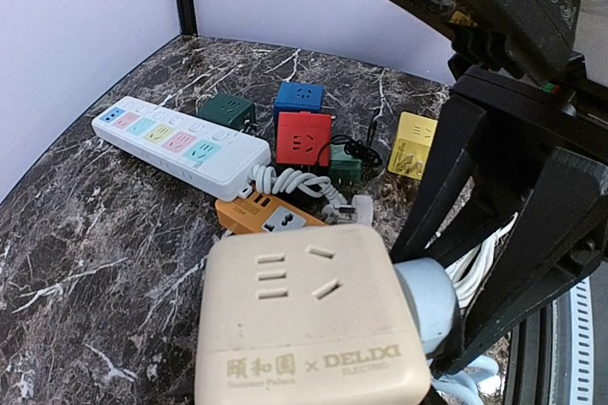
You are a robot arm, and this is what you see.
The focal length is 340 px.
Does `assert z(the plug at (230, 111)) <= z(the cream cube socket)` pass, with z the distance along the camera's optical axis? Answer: No.
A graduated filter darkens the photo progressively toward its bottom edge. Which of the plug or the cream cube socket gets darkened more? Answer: The cream cube socket.
